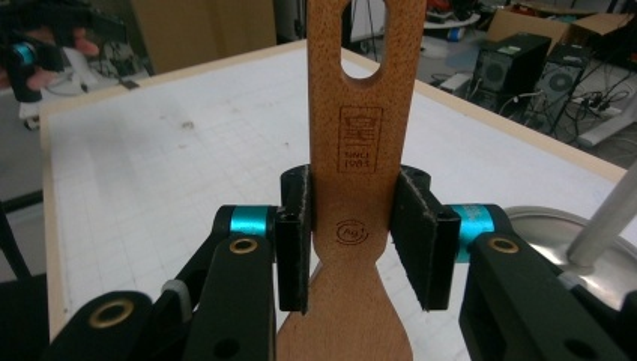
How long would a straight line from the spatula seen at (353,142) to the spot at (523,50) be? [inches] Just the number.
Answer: 71.3
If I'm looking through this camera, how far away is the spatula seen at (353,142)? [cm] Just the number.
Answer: 8.6
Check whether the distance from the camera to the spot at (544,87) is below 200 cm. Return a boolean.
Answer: true
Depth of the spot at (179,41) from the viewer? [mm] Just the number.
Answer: 1824
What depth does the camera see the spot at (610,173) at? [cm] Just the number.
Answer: 36.3
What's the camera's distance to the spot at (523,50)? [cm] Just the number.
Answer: 151.0
